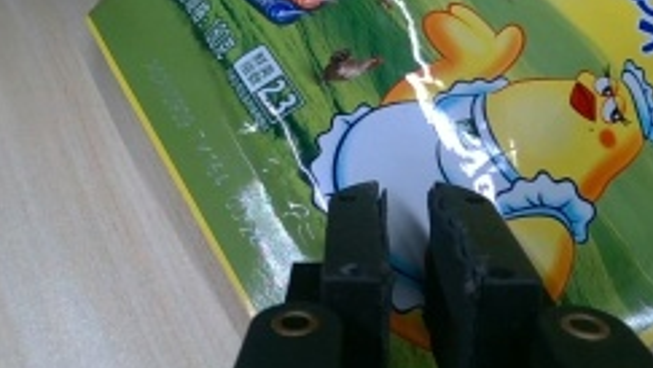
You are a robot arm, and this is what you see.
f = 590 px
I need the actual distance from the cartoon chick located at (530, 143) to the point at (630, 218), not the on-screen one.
approx 2.5 cm
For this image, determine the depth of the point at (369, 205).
I'd estimate 8.8 cm.
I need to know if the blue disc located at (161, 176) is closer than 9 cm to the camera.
I can't spot any blue disc.
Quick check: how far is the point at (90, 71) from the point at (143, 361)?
~8.2 cm
